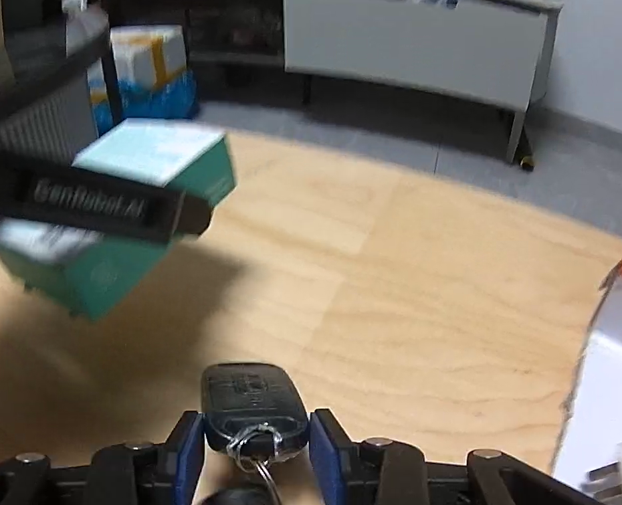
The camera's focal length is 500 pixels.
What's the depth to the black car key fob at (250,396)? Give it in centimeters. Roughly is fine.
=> 14
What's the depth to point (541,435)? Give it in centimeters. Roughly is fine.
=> 19
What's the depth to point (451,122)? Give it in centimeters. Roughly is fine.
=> 141
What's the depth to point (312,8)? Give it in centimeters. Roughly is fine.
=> 108
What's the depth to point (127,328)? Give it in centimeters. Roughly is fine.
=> 24
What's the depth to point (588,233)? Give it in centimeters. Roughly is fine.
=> 32
